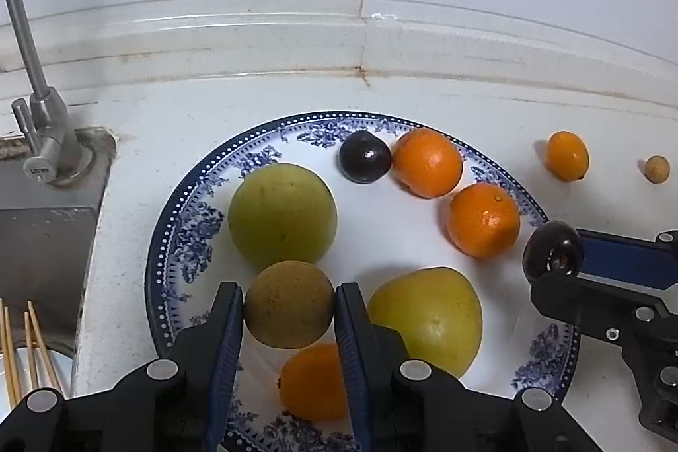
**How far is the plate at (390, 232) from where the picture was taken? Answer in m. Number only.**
0.204

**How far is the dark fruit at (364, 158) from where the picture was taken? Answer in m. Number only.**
0.216

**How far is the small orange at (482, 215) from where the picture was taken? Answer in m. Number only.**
0.182

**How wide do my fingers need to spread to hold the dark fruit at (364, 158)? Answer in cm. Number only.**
2.9

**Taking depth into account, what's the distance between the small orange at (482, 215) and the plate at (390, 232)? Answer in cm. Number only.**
4.8

